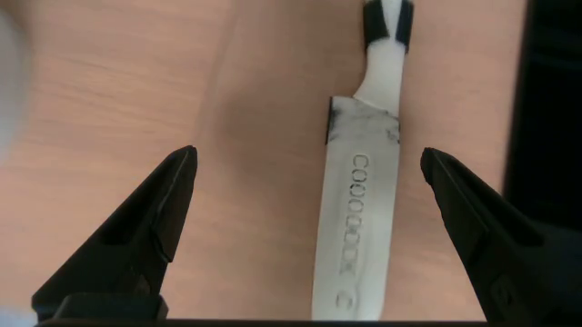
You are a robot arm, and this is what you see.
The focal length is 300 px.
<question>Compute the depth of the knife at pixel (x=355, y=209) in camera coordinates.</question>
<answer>Around 18.3 cm.</answer>
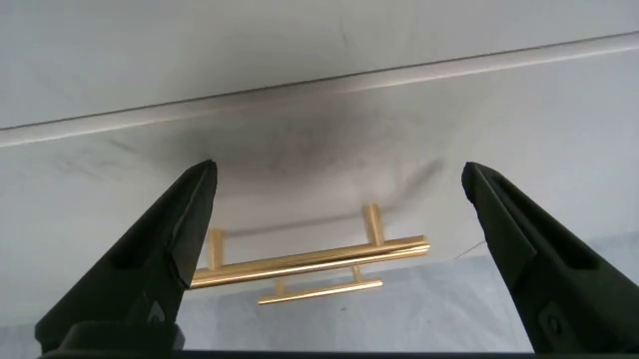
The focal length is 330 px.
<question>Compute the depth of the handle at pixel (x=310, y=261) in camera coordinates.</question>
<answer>Around 21.9 cm.</answer>
